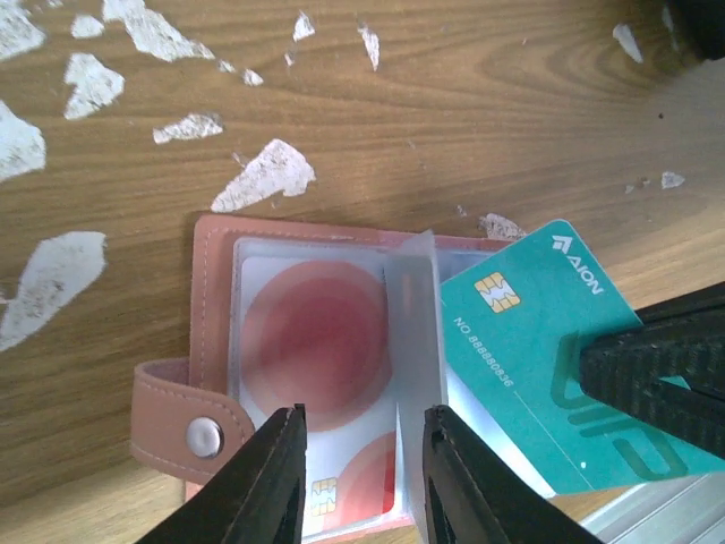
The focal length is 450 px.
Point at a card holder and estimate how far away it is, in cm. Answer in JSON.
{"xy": [280, 289], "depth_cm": 14.0}
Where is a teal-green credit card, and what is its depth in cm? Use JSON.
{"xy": [522, 312], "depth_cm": 11.9}
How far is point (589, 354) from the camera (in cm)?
11.2
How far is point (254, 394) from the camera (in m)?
0.135
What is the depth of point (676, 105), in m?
0.222
